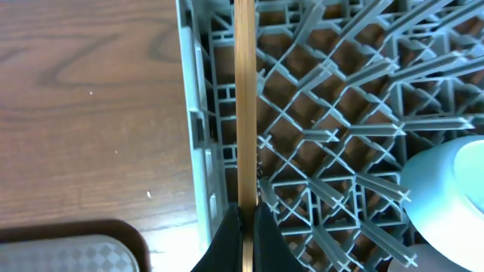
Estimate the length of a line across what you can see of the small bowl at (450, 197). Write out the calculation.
Real span ≈ 9.5 cm
Opposite edges: (442, 144), (442, 254)
Span in pixels = 254 - 144 = 110 px
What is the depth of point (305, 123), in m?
0.28
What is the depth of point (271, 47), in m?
0.28
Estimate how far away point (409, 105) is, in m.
0.27
